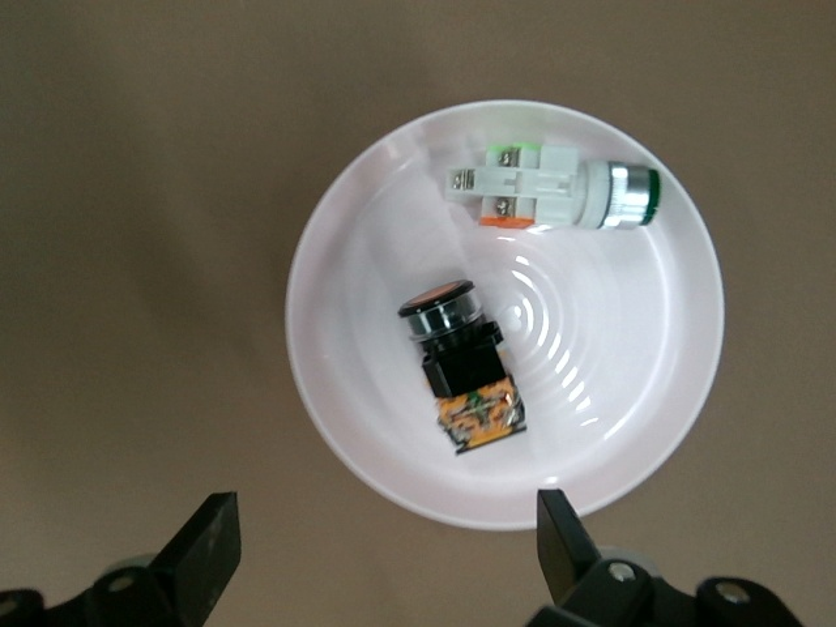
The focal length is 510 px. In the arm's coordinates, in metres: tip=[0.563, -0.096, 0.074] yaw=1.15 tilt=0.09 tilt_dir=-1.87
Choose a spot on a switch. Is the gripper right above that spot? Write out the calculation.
Switch: pixel (549, 190)
Spot straight below the gripper: (409, 424)
Gap right in the image ≈ 0.058 m
Gap up in the image ≈ 0.101 m
Image right, in the arm's axes = (cos(yaw), sin(yaw)) = (cos(1.15), sin(1.15)) = (0.408, 0.913)
Image up, in the arm's axes = (-sin(yaw), cos(yaw)) = (-0.913, 0.408)
Move = gap right × image right + gap up × image up = 0.058 × (0.408, 0.913) + 0.101 × (-0.913, 0.408) = (-0.069, 0.094) m
Goal = tip + move = (0.563, -0.096) + (-0.069, 0.094) = (0.494, -0.002) m
Length of the move = √((-0.069)² + 0.094²) = 0.117 m
Lined up (within 0.02 m)? 0.117 ≥ 0.02, so no
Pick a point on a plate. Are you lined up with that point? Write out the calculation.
Plate: pixel (639, 353)
Spot straight below the gripper: (409, 424)
Gap right in the image ≈ 0.102 m
Gap up in the image ≈ 0.034 m
Image right, in the arm's axes = (cos(yaw), sin(yaw)) = (cos(1.15), sin(1.15)) = (0.408, 0.913)
Image up, in the arm's axes = (-sin(yaw), cos(yaw)) = (-0.913, 0.408)
Move = gap right × image right + gap up × image up = 0.102 × (0.408, 0.913) + 0.034 × (-0.913, 0.408) = (0.011, 0.107) m
Goal = tip + move = (0.563, -0.096) + (0.011, 0.107) = (0.574, 0.011) m
Length of the move = √(0.011² + 0.107²) = 0.108 m
Lined up (within 0.02 m)? 0.108 ≥ 0.02, so no
